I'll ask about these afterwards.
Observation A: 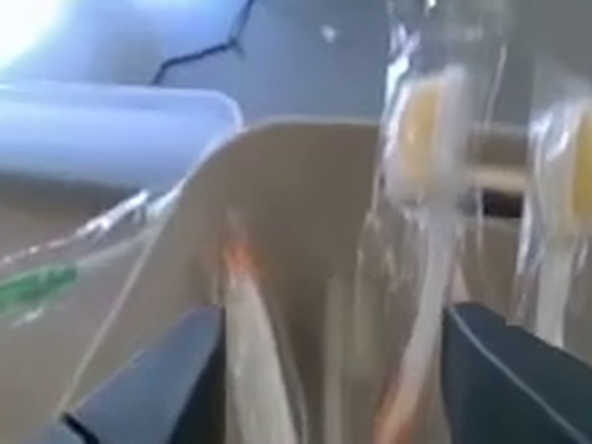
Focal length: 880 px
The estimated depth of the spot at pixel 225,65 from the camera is 180.5 centimetres.
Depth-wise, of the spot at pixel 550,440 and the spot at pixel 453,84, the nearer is the spot at pixel 550,440.
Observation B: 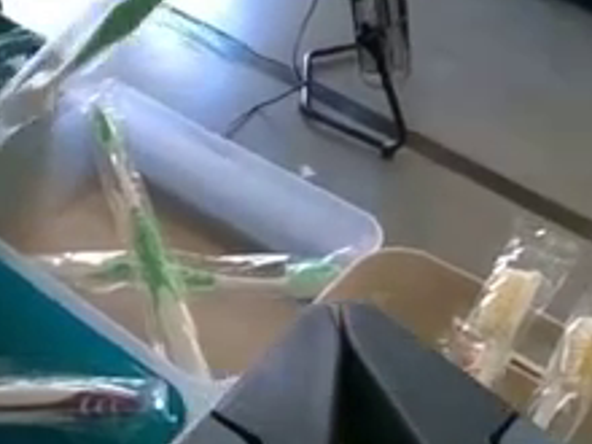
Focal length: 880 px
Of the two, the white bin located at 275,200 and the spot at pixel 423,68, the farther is the spot at pixel 423,68.
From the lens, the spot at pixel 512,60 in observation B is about 247.2 centimetres away.
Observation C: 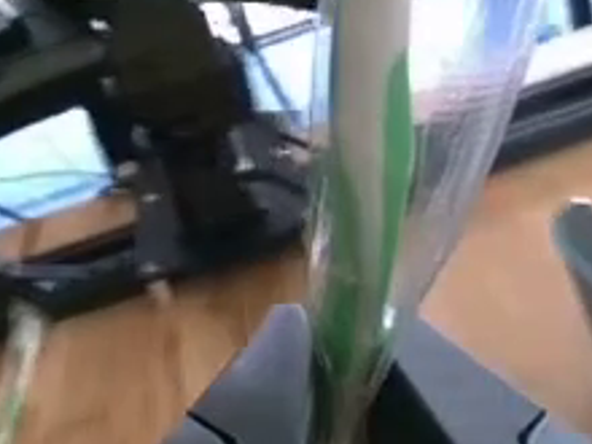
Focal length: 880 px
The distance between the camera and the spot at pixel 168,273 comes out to 57.5 centimetres.
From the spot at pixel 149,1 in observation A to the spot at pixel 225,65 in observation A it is 38.0 centimetres.
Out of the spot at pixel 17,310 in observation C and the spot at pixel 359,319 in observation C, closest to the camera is the spot at pixel 359,319 in observation C.
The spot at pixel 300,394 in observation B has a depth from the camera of 7.8 centimetres.
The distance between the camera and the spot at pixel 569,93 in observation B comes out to 236.1 centimetres.
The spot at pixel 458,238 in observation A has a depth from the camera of 18.8 centimetres.
